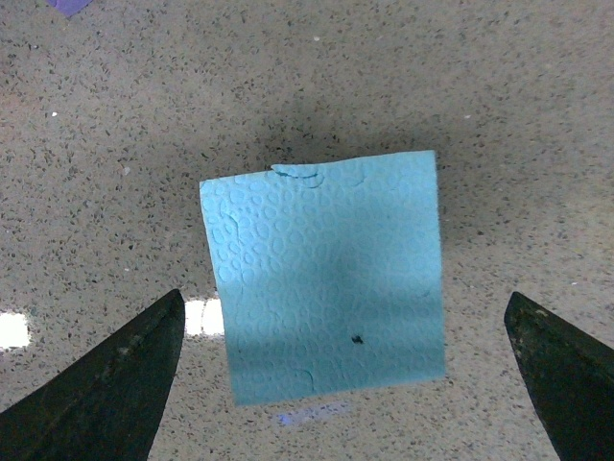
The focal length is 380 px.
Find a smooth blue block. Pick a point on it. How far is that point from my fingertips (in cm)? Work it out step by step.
Where the fingertips would meet: pixel (344, 305), depth ≈ 10.2 cm
Smooth blue block: pixel (324, 250), depth ≈ 9.8 cm
Ahead = object depth - fingertip depth = 9.8 - 10.2 = -0.4 cm
Right of the fingertips ≈ -0.6 cm
Down from the fingertips ≈ -1.5 cm
Total distance = √(ahead² + right² + down²) = √((-0.4)² + (-0.6)² + (-1.5)²) = 1.7 cm
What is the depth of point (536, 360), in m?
0.09
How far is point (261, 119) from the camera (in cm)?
21.2
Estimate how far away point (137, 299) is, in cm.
21.4
